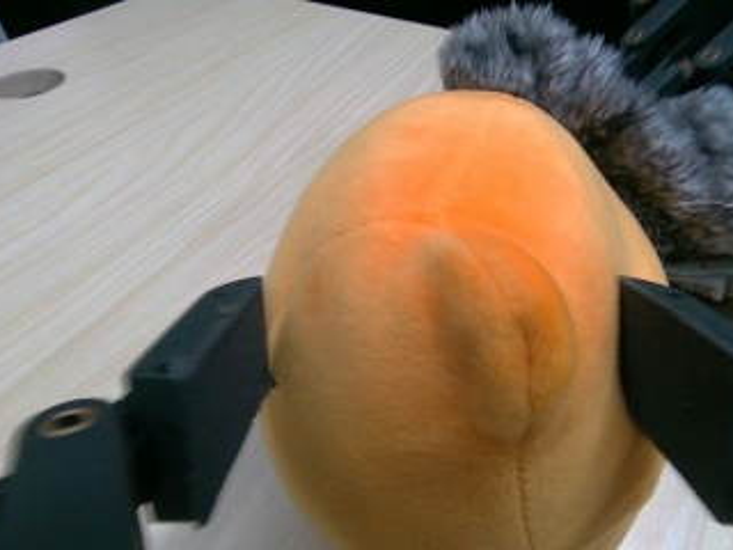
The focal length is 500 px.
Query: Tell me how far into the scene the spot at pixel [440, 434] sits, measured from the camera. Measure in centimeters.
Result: 8.2
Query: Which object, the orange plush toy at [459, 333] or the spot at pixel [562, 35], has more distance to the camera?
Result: spot at pixel [562, 35]
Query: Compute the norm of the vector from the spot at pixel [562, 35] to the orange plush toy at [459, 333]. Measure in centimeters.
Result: 11.3
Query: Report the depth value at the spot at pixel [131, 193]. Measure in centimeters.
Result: 27.2
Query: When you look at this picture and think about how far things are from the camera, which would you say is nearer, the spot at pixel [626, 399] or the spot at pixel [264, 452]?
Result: spot at pixel [626, 399]
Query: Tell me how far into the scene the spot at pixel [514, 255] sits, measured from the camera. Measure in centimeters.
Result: 8.0
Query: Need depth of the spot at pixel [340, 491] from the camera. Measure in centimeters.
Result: 8.9
